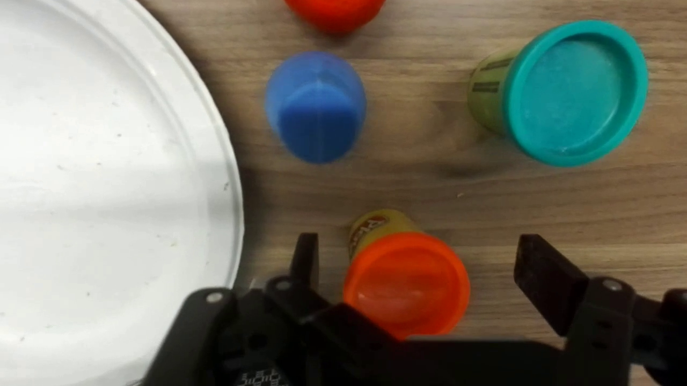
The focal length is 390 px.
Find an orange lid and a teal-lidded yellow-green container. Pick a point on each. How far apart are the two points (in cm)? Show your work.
Orange lid: at (406, 286), depth ≈ 15.7 cm
Teal-lidded yellow-green container: at (556, 91), depth ≈ 14.3 cm
Offset across the image ≈ 9.1 cm
Depth offset = 15.7 - 14.3 = 1.4 cm
Total distance = sqrt(offset across the image^2 + depth offset^2) = sqrt(9.1^2 + 1.4^2) = 9.2 cm
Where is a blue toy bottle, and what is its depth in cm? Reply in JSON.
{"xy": [315, 102], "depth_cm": 7.8}
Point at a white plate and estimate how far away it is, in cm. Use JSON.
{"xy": [122, 212], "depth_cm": 19.0}
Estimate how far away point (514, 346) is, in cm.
9.4
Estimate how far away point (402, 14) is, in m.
0.176
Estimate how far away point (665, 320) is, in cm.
11.0
